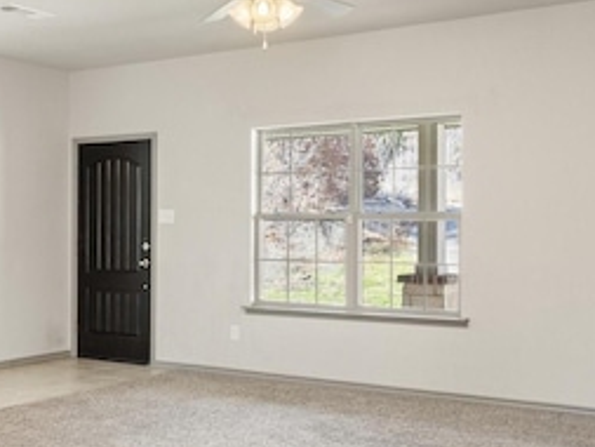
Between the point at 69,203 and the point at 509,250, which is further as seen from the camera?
the point at 69,203

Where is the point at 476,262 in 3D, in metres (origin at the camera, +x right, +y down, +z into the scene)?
(1.21, 0.27, 6.39)

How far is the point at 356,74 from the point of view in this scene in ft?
22.4

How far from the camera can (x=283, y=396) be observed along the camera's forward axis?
6.48 meters

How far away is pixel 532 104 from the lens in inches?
244

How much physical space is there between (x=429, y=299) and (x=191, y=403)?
1847mm

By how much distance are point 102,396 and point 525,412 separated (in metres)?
2.84

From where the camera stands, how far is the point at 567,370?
6078 millimetres

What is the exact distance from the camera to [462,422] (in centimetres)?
572

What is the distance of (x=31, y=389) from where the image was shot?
6.59 m

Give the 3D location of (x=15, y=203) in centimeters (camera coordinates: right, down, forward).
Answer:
(-241, -17, 770)

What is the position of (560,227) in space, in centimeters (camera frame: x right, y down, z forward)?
(170, 2, 611)

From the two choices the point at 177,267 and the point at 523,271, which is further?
the point at 177,267

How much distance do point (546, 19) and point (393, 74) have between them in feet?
3.63

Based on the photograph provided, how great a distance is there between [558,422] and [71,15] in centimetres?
408

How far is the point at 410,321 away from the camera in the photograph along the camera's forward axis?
6613 mm

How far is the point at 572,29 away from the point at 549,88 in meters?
0.39

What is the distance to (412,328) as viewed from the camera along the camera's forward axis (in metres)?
6.60

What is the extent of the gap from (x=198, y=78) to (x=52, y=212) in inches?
72.3

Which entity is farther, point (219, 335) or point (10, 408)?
point (219, 335)

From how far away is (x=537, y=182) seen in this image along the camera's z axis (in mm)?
6186
